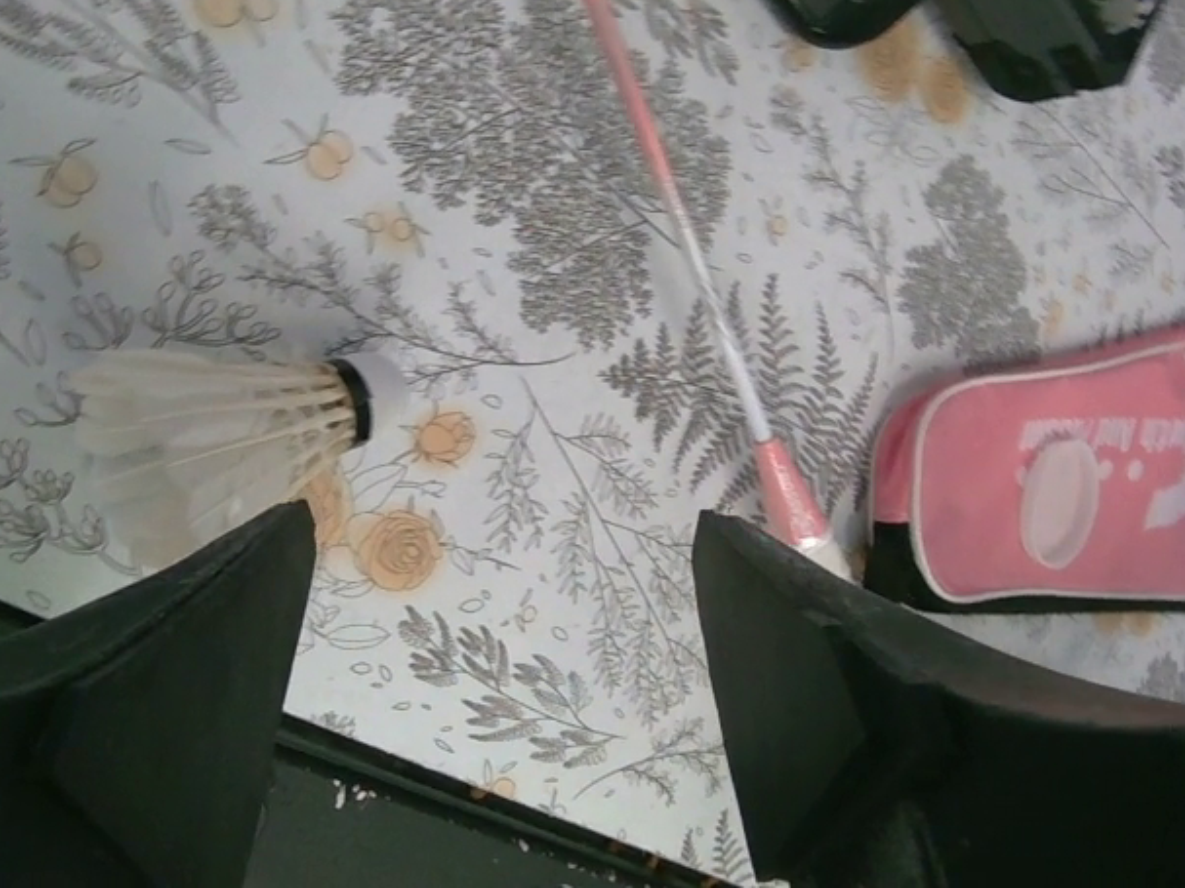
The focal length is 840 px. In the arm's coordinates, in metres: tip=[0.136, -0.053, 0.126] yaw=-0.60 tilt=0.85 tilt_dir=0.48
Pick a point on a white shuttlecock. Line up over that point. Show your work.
White shuttlecock: at (207, 434)
Where the gripper would land: (344, 452)
Error right in the image ≈ -0.038 m
Error up in the image ≈ 0.011 m
Image right, in the arm's axes = (cos(yaw), sin(yaw)) = (cos(-0.60), sin(-0.60)) = (0.825, -0.565)
Image up, in the arm's axes = (-sin(yaw), cos(yaw)) = (0.565, 0.825)
Move = error right × image right + error up × image up = -0.038 × (0.825, -0.565) + 0.011 × (0.565, 0.825) = (-0.025, 0.031) m
Target = tip + move = (0.136, -0.053) + (-0.025, 0.031) = (0.111, -0.022) m
Length of the move = √((-0.025)² + 0.031²) = 0.040 m
Lined up to begin with (within 0.02 m)? 0.040 ≥ 0.02, so no
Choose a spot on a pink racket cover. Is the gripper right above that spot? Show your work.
Pink racket cover: at (1115, 473)
Where the gripper would land: (344, 452)
Error right in the image ≈ 0.428 m
Error up in the image ≈ -0.049 m
Image right, in the arm's axes = (cos(yaw), sin(yaw)) = (cos(-0.60), sin(-0.60)) = (0.825, -0.565)
Image up, in the arm's axes = (-sin(yaw), cos(yaw)) = (0.565, 0.825)
Move = error right × image right + error up × image up = 0.428 × (0.825, -0.565) + (-0.049) × (0.565, 0.825) = (0.325, -0.282) m
Target = tip + move = (0.136, -0.053) + (0.325, -0.282) = (0.461, -0.335) m
Length of the move = √(0.325² + (-0.282)²) = 0.430 m
Lined up (within 0.02 m)? 0.430 ≥ 0.02, so no
